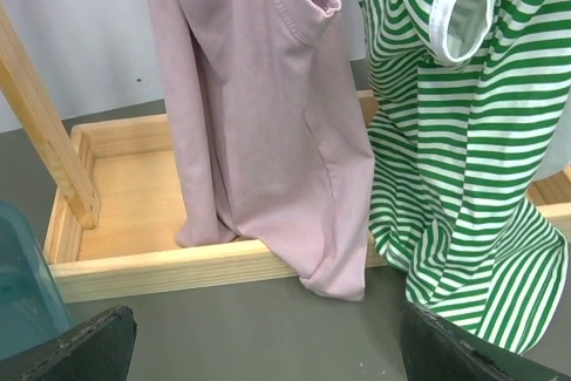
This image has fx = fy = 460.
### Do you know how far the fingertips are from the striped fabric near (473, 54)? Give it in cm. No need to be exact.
22

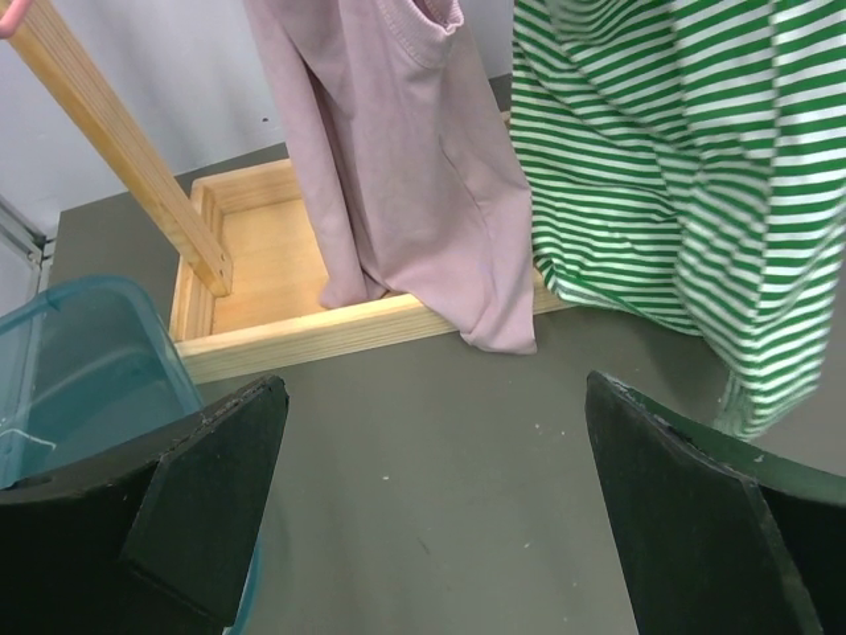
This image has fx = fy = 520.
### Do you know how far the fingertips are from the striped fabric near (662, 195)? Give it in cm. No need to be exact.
29

